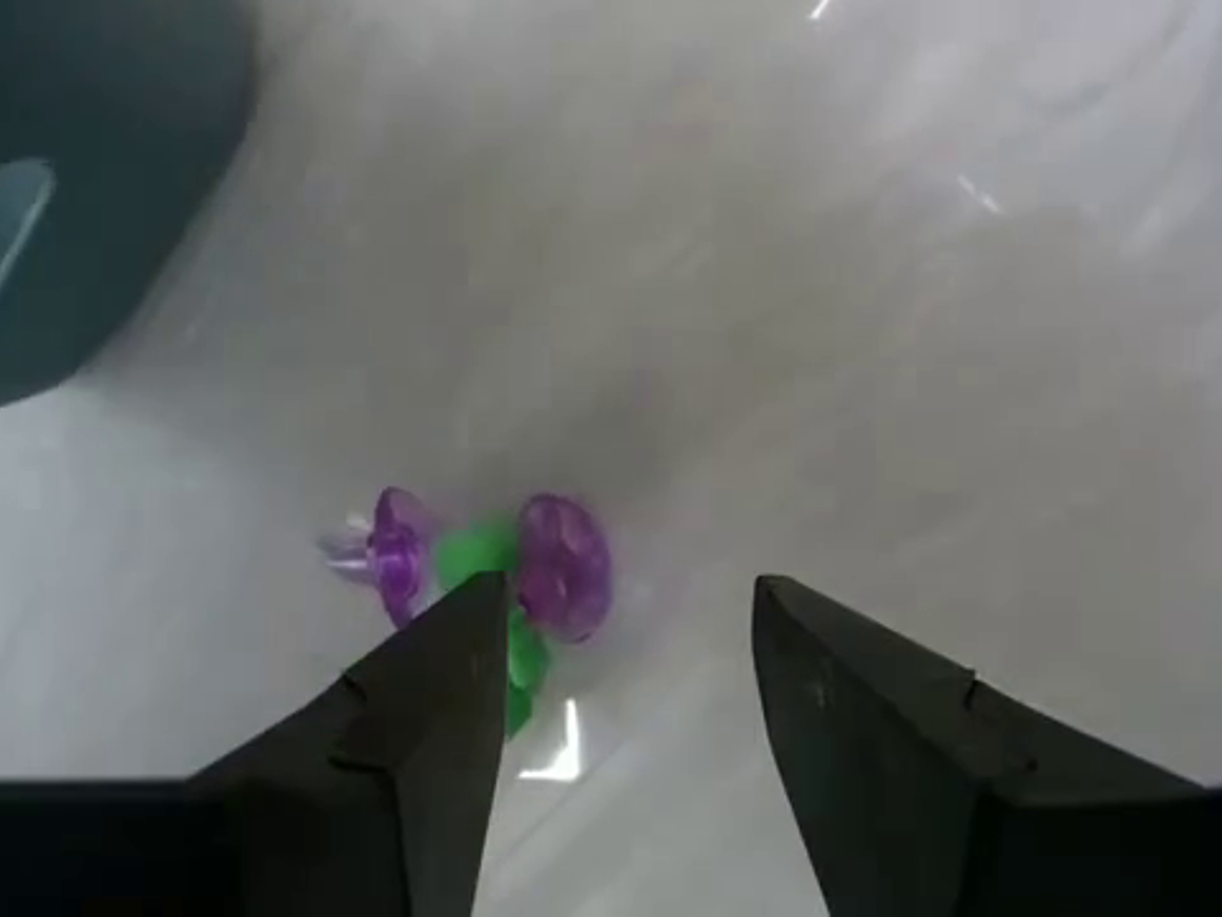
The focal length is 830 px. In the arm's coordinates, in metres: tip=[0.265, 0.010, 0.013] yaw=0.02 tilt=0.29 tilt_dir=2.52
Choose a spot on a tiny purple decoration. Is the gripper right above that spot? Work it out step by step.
Tiny purple decoration: pixel (563, 574)
Where the gripper would land: (653, 565)
Offset right in the picture ≈ -0.014 m
Offset up in the picture ≈ -0.002 m
Picture right, in the arm's axes = (cos(yaw), sin(yaw)) = (cos(0.02), sin(0.02)) = (1.000, 0.020)
Picture up, in the arm's axes = (-sin(yaw), cos(yaw)) = (-0.020, 1.000)
Move = offset right * picture right + offset up * picture up = -0.014 * (1.000, 0.020) + (-0.002) * (-0.020, 1.000) = (-0.014, -0.002) m
Goal = tip + move = (0.265, 0.010) + (-0.014, -0.002) = (0.251, 0.008) m
Length of the move = sqrt((-0.014)^2 + (-0.002)^2) = 0.014 m
Lined up (within 0.02 m)? 0.014 < 0.02, so yes
